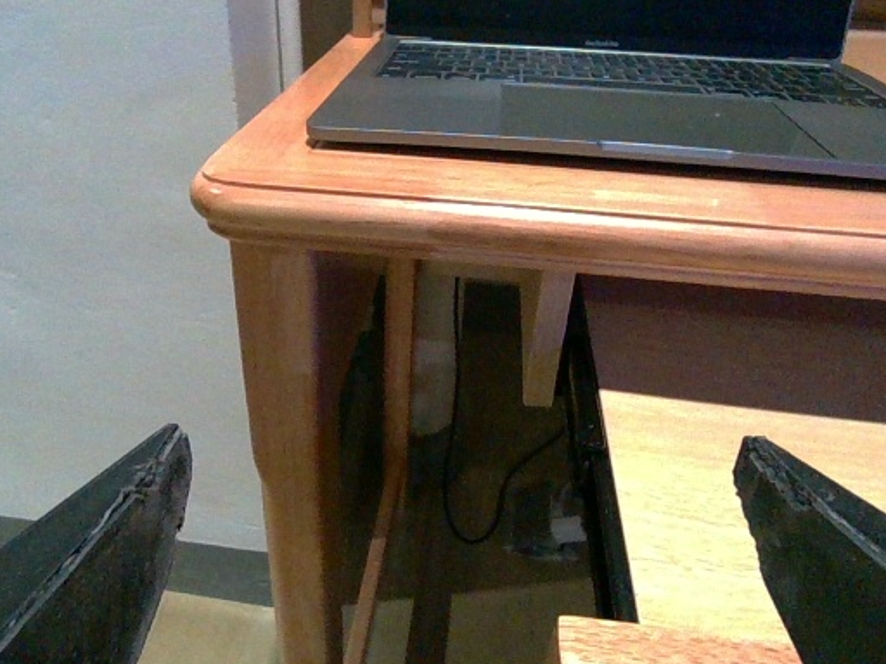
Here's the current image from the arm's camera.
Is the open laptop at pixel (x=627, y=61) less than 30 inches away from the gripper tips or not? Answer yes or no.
Yes
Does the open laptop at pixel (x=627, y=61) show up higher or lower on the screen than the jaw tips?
Higher
